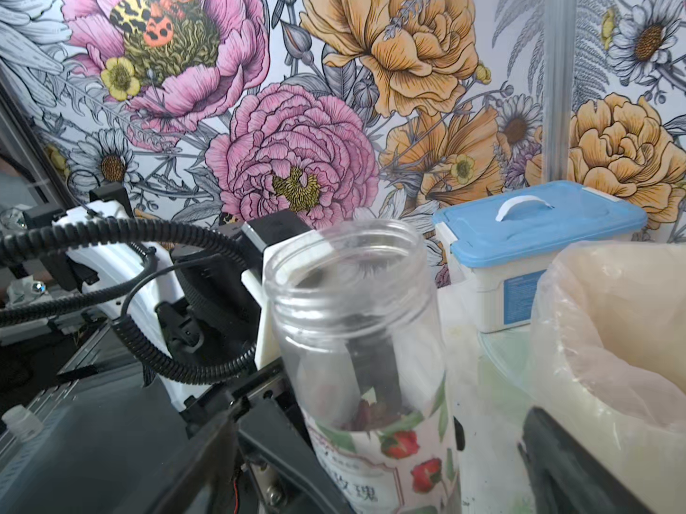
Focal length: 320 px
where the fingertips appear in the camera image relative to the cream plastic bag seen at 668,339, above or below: Below.
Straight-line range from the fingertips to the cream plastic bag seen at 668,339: 15 in.
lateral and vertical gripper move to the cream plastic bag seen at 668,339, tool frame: Right: 12 in, down: 6 in.
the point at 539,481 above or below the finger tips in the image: Below.
